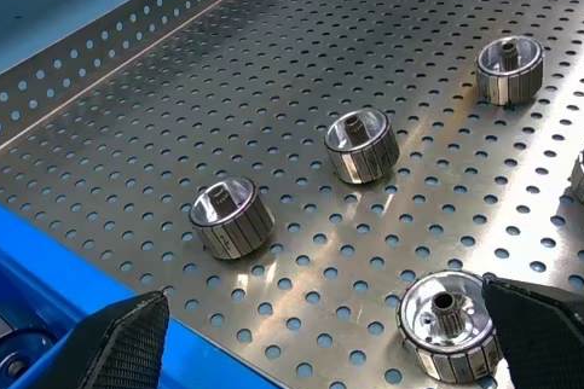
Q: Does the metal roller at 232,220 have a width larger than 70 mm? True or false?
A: false
